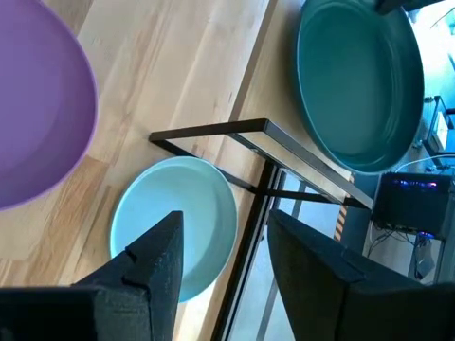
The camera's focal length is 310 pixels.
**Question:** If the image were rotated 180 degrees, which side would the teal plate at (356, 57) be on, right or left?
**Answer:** left

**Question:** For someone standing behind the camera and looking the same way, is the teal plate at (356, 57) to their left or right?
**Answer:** right

